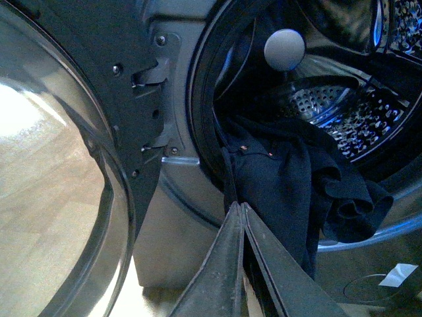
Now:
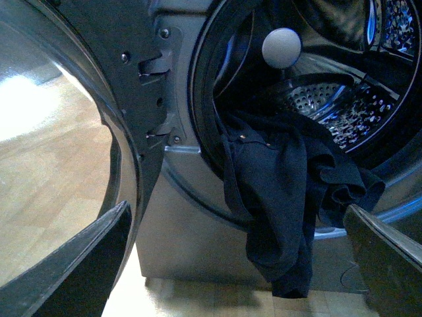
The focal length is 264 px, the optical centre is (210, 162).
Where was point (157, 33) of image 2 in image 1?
[152, 41]
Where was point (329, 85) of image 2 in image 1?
[333, 88]
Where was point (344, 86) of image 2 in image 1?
[348, 89]
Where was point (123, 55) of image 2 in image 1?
[115, 67]
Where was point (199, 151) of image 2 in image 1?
[198, 162]
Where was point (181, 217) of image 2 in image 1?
[179, 228]
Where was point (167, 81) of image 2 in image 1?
[164, 91]
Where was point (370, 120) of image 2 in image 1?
[376, 125]
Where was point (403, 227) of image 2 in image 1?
[412, 240]
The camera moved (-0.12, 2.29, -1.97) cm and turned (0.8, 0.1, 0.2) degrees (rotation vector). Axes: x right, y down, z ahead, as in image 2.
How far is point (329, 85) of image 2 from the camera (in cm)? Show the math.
Same point in image 1: (333, 88)
Lens distortion: small
With the camera's turn undone = (333, 88) rotated by (-0.8, -0.1, -0.2) degrees = (332, 92)
Disparity in y = 92 - 85 = 7 px, too small to triangulate
Depth by eye: about 77.3 cm
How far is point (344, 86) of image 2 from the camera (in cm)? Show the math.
Same point in image 1: (348, 89)
Lens distortion: small
With the camera's turn undone = (348, 89) rotated by (-0.8, -0.1, -0.2) degrees = (347, 93)
Disparity in y = 93 - 86 = 7 px, too small to triangulate
Depth by eye: about 77.0 cm
